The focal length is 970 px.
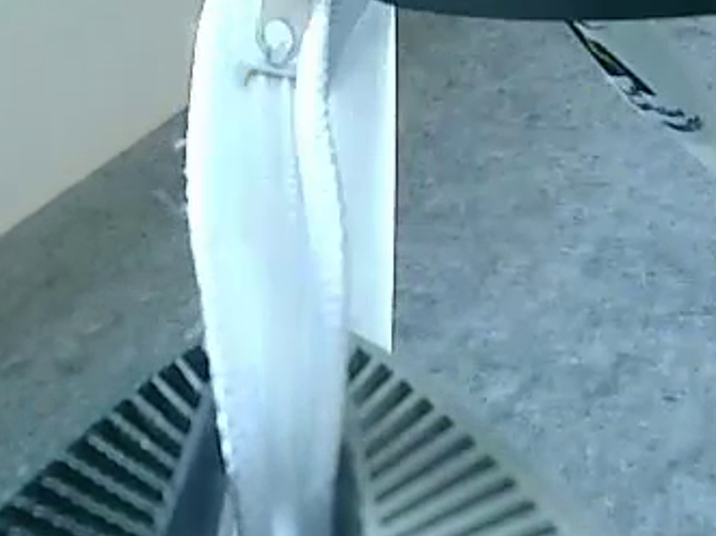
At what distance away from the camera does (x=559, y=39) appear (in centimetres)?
47.9

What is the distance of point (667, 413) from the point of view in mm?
314

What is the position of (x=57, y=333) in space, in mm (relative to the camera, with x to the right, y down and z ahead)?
(-134, 29, 431)

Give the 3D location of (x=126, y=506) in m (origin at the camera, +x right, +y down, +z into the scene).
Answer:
(-0.023, 0.024, 0.098)

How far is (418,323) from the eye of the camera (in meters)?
0.37

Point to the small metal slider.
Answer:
(280, 44)

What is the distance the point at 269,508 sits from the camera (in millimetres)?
119

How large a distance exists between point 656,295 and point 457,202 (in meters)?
0.10

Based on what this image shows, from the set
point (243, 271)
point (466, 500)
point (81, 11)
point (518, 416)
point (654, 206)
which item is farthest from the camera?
point (81, 11)

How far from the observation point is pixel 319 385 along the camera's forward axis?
0.12 m

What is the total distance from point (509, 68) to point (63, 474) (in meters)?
0.41

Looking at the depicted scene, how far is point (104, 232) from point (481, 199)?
19.0 centimetres

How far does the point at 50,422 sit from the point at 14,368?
0.04m

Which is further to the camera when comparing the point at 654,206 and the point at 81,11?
the point at 81,11

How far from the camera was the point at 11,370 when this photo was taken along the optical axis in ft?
1.39

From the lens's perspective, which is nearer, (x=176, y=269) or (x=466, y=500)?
(x=466, y=500)

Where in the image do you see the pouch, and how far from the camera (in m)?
(264, 212), 0.129 m

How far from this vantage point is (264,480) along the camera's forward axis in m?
0.12

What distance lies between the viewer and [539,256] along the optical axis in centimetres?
37.8
